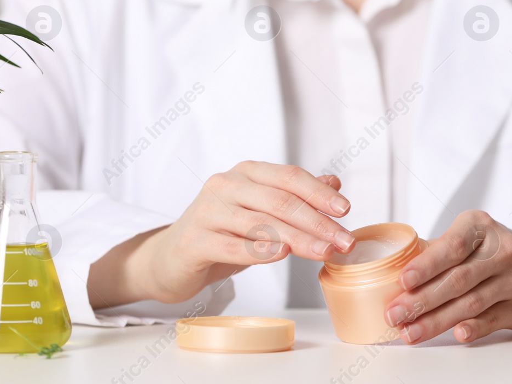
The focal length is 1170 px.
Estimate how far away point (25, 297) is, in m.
0.613
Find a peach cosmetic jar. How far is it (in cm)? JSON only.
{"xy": [368, 281], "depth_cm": 62.7}
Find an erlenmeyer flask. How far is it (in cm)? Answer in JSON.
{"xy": [12, 272], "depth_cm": 61.4}
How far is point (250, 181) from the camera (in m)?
0.678
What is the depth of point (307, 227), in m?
0.642
